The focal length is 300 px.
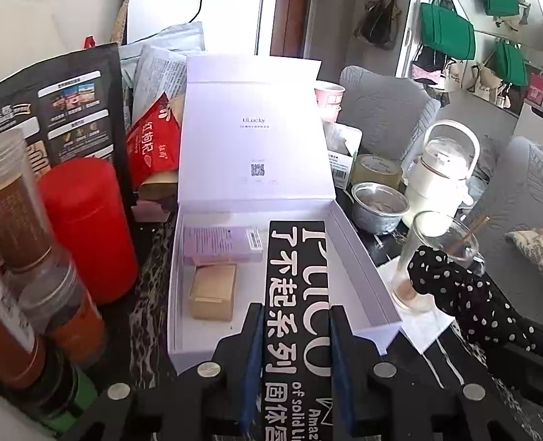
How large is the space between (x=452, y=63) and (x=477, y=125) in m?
0.534

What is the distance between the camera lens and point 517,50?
4.882 ft

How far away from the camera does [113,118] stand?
337 mm

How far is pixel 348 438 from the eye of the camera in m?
0.213

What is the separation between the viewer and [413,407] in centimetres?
5.8

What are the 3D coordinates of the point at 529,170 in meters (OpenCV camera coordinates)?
(0.557, -0.121, 0.467)

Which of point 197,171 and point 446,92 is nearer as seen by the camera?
point 197,171

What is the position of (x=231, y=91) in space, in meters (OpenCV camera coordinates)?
(-0.068, -0.213, 0.461)

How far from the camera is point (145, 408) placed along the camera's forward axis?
6.5 centimetres

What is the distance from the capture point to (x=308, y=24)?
3162mm

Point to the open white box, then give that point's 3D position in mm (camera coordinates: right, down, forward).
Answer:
(373, 276), at (114, 62, 319)

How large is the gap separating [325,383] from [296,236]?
63 mm

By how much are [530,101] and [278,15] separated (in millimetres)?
3119

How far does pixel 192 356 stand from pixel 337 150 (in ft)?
1.453

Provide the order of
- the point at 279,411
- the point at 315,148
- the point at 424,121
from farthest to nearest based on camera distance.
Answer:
the point at 424,121
the point at 315,148
the point at 279,411

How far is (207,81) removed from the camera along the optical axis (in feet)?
1.508

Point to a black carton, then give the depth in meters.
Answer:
(297, 344), 0.102 meters

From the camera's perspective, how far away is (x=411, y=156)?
65.5 cm

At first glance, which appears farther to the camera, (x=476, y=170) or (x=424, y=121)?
(x=476, y=170)
